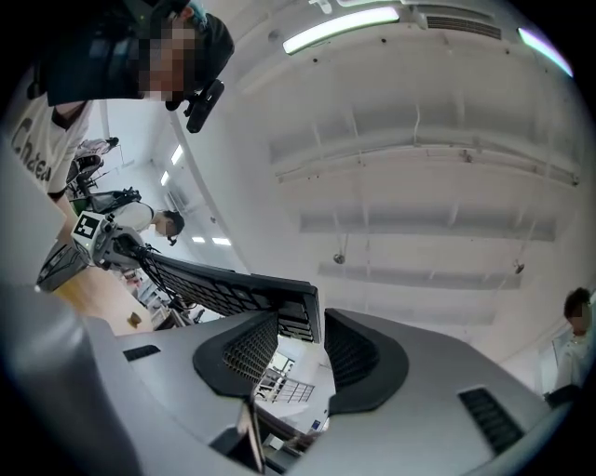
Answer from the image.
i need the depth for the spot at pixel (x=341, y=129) roughly 62.4 in
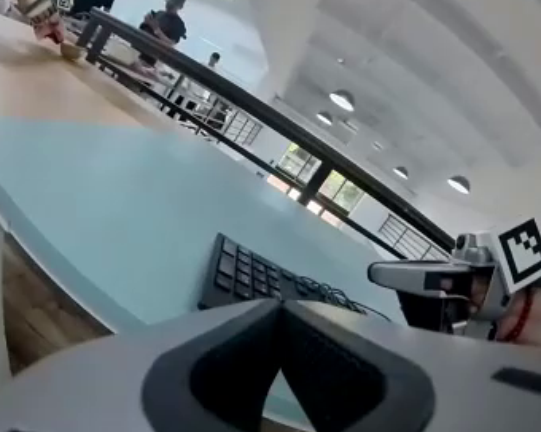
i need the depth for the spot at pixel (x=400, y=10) roughly 101.7 in
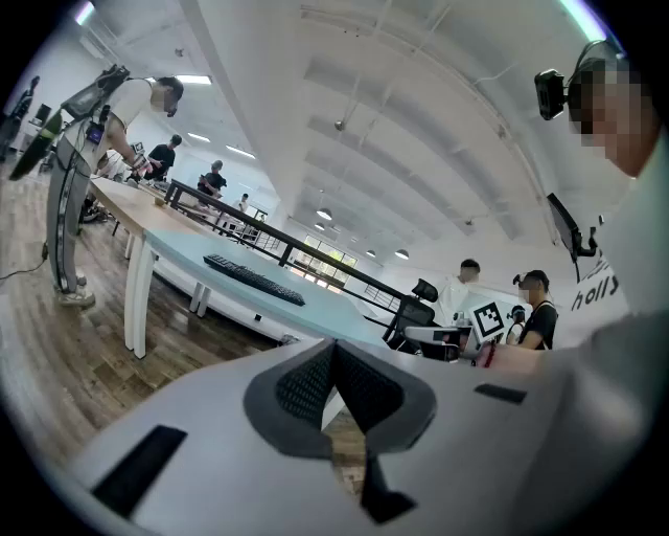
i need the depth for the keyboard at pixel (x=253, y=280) roughly 23.5 in
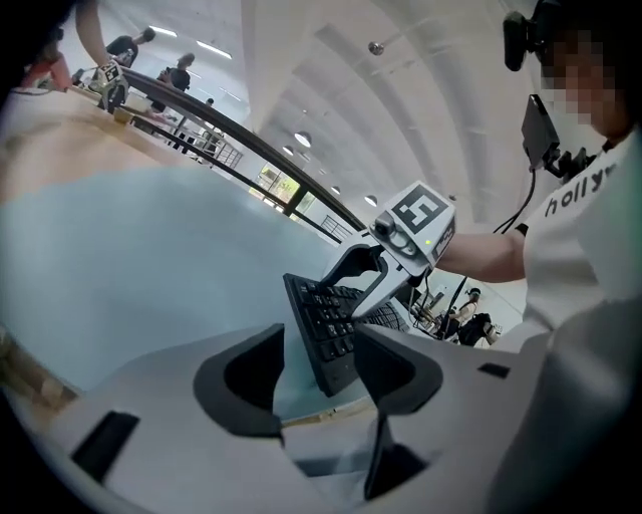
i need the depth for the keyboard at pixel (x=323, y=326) roughly 6.8 in
